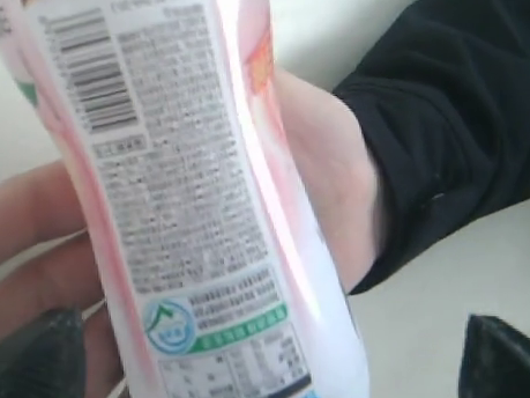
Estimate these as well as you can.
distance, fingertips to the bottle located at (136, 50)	6.7 cm
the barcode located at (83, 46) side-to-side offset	3.4 cm to the left
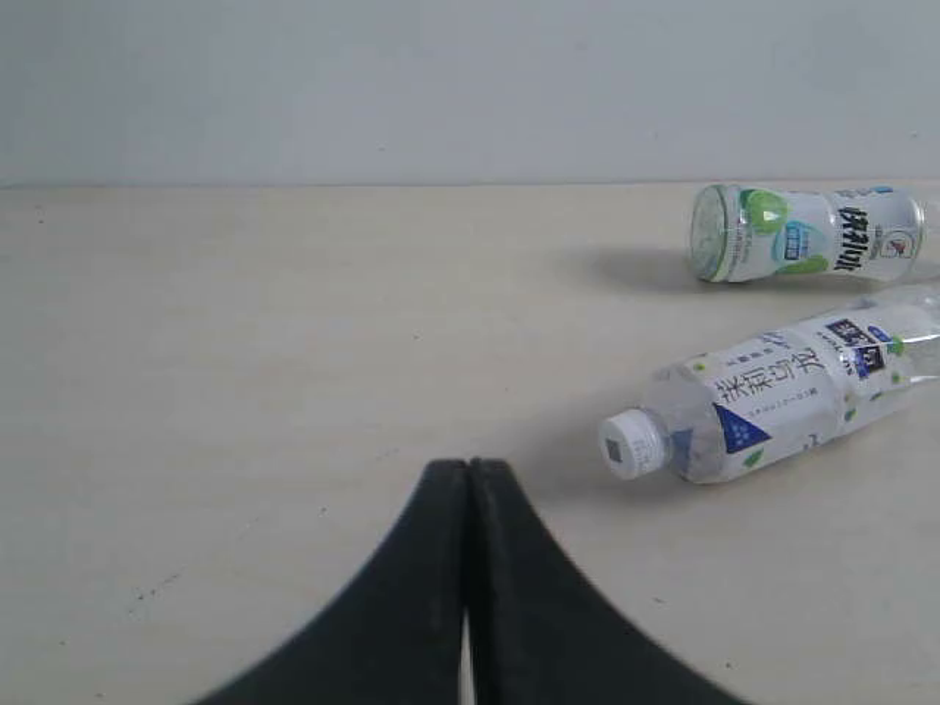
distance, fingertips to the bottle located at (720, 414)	24.0 cm
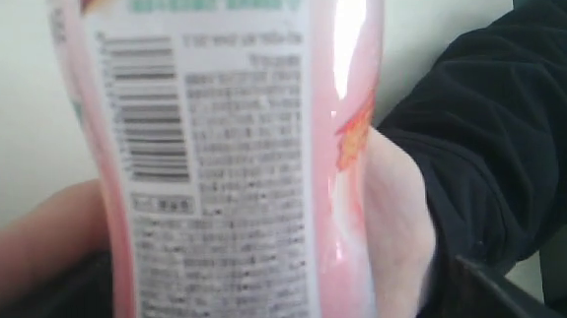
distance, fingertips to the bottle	7.0 cm
